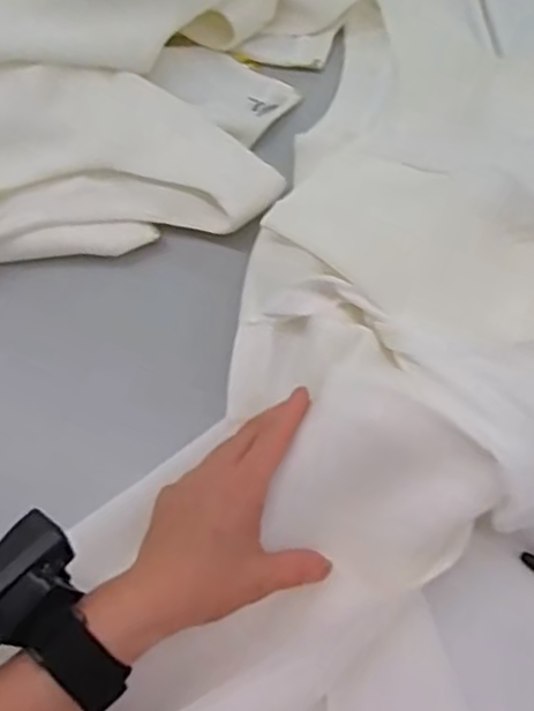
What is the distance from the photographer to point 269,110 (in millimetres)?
666

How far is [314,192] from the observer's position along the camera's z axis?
1.833ft

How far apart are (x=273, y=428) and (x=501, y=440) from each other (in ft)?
0.49

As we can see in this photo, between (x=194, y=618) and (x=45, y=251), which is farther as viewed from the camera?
(x=45, y=251)

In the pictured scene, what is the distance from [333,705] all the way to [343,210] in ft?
1.09

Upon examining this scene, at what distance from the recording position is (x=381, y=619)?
17.54 inches

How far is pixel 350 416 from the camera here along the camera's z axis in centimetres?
46.2

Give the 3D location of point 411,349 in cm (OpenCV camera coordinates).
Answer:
(10.1, -0.6, 49.3)

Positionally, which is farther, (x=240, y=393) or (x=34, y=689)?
(x=240, y=393)

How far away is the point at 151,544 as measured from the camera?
1.386ft

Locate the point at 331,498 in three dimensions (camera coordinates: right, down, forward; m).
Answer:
(0.041, 0.087, 0.456)

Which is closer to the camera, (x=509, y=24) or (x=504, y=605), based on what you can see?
(x=504, y=605)

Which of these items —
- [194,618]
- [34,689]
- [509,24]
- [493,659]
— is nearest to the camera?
[34,689]

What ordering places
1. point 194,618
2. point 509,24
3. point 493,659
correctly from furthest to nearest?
1. point 509,24
2. point 493,659
3. point 194,618

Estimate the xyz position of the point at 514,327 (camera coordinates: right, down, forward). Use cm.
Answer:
(17.0, -2.0, 47.8)

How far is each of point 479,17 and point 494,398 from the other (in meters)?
0.45

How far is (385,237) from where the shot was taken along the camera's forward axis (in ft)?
1.73

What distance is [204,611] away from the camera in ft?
1.31

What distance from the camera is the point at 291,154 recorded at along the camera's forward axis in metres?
0.63

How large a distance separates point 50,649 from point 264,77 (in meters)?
0.55

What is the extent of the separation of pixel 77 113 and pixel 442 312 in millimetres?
372

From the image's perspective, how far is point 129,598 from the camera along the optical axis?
387 mm

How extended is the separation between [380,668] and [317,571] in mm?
65
